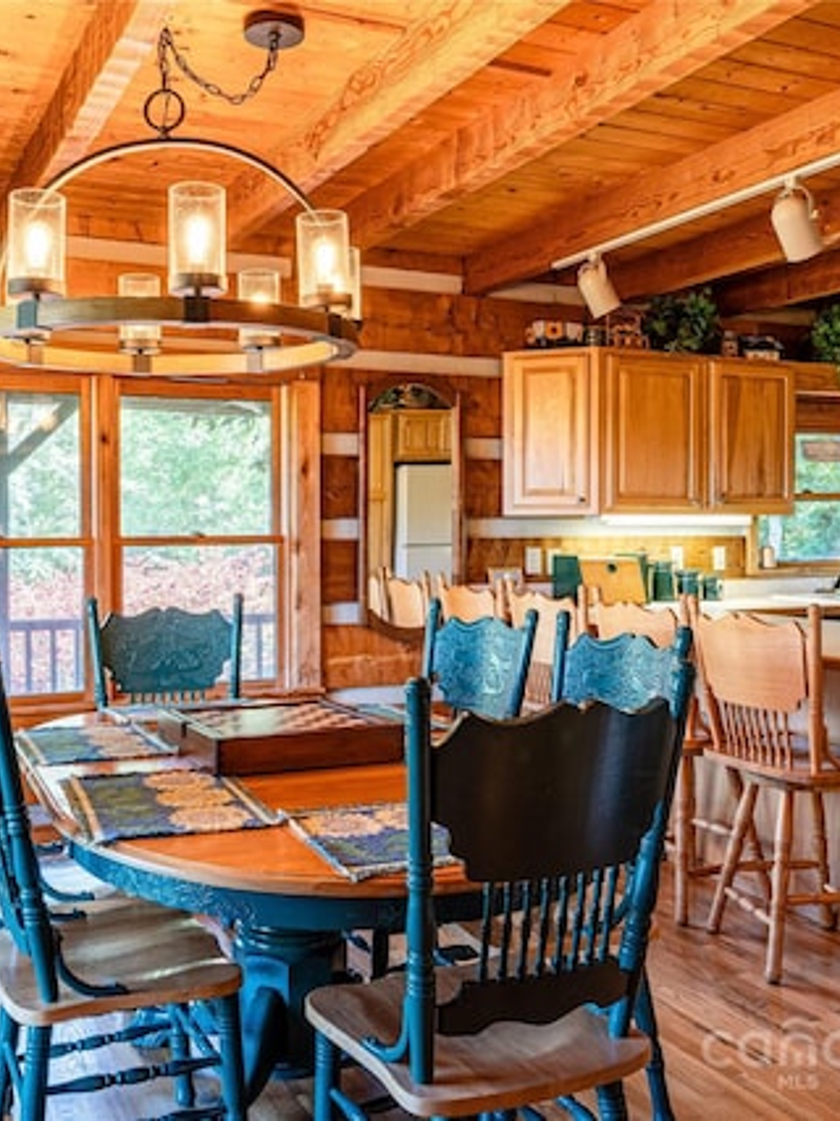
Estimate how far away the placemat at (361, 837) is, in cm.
197.7
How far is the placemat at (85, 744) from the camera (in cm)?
278.1
